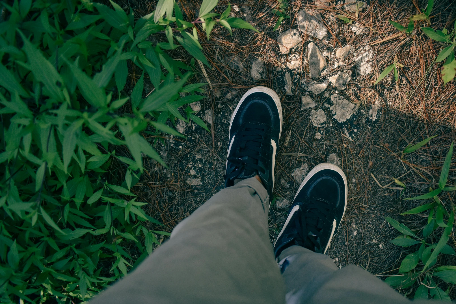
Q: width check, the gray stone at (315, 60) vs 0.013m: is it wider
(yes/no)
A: Yes
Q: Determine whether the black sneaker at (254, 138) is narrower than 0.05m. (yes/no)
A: No
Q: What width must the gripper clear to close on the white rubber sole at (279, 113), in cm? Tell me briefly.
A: The width across the white rubber sole at (279, 113) works out to 11.0cm.
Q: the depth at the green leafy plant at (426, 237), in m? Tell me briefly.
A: Measured from the camera, the green leafy plant at (426, 237) is 0.558m away.
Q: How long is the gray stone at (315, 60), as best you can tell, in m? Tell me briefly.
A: The estimate for the length of the gray stone at (315, 60) is 0.070m.
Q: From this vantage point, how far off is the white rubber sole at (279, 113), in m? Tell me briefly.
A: From the viewpoint of this photo, the white rubber sole at (279, 113) is 0.590m away.
